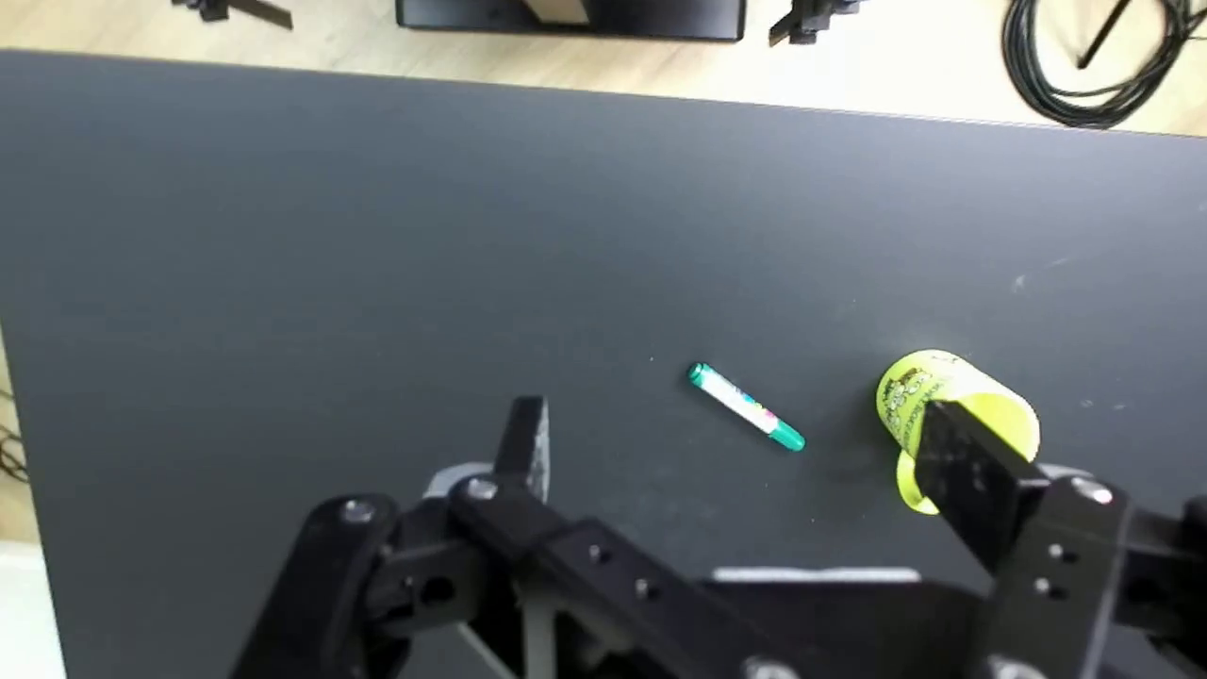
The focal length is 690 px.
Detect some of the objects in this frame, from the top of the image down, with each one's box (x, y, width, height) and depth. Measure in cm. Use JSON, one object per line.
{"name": "black cable coil", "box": [1001, 0, 206, 128], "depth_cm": 123.1}
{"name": "green marker", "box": [688, 363, 118, 89], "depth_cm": 58.3}

